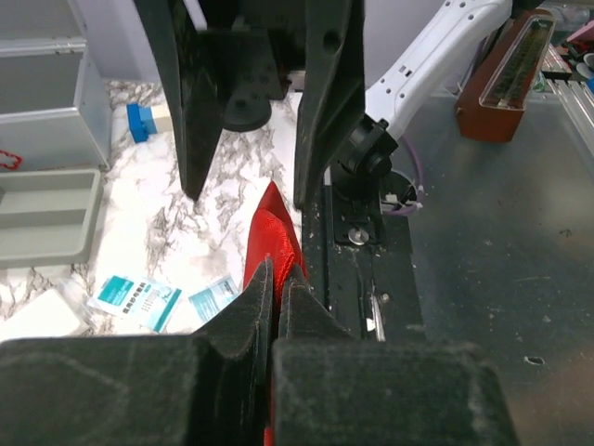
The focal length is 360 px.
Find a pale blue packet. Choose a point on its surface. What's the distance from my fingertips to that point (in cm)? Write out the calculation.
Where the fingertips would meet: at (283, 273), depth ≈ 14.9 cm
Pale blue packet: at (145, 302), depth ≈ 45.5 cm
Ahead = object depth − fingertip depth = 45.5 − 14.9 = 30.6 cm
Right of the fingertips ≈ -18.8 cm
Down from the fingertips ≈ 7.5 cm
Total distance = √(ahead² + right² + down²) = √(30.6² + (-18.8)² + 7.5²) = 36.7 cm
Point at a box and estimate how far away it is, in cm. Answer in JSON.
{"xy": [54, 99], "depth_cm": 51.0}
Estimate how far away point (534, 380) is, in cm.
43.6
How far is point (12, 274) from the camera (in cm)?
46.5
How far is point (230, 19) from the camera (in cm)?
19.4
